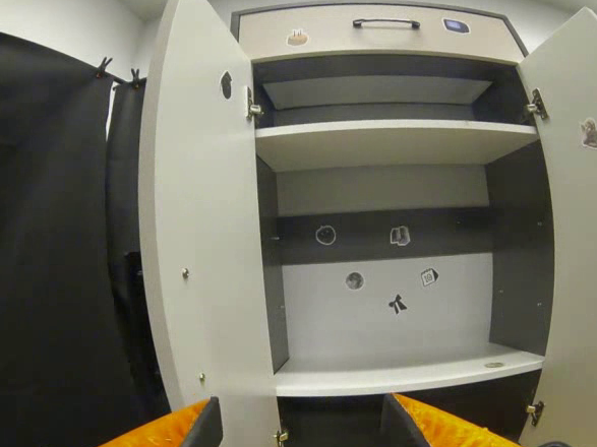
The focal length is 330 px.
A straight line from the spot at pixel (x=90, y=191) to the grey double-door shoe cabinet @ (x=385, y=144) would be 866 millimeters long.
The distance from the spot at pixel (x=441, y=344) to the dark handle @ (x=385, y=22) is 700 millimeters.
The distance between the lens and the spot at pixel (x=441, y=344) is 603 millimeters.
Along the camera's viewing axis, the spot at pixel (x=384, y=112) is 639 millimeters out.
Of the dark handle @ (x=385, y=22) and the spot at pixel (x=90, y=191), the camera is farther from the spot at pixel (x=90, y=191).
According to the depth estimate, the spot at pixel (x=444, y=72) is 451 millimeters from the camera.
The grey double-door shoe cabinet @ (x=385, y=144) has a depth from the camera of 491 millimeters.
